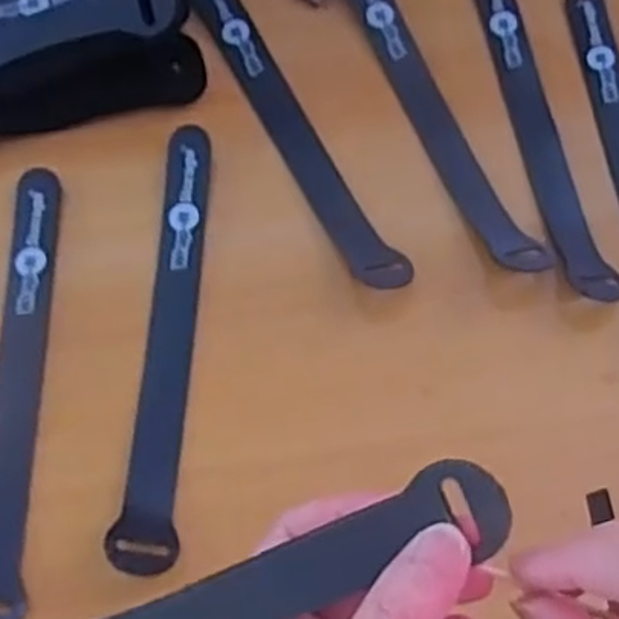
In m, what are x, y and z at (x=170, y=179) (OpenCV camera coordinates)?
(-0.061, -0.058, 0.447)

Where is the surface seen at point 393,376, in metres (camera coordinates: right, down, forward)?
(0.036, 0.029, 0.405)

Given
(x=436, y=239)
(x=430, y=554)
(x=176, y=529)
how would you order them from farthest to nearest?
(x=436, y=239)
(x=176, y=529)
(x=430, y=554)

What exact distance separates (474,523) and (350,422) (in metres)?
0.161

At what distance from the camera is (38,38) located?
44.3 cm

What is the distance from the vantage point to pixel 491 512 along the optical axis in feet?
0.779

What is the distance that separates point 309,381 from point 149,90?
0.157 meters

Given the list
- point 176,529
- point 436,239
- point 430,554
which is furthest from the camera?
point 436,239

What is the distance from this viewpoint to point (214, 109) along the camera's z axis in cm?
46.5

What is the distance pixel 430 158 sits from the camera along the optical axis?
0.451 metres

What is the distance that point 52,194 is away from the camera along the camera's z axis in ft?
1.471

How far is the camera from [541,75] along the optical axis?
1.529 ft

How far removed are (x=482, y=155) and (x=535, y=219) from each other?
1.67 inches

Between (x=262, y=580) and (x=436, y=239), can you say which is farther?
(x=436, y=239)

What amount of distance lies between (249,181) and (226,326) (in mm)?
73

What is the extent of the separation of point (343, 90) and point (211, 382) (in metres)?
0.159

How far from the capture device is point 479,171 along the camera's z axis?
44.2 cm

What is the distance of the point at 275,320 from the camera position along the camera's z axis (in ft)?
1.378

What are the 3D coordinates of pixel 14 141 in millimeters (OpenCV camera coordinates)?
(-132, -75, 461)

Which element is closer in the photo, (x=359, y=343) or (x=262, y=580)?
(x=262, y=580)

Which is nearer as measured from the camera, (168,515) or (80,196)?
(168,515)

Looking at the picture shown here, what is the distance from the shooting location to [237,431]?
1.312ft

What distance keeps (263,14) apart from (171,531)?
259mm
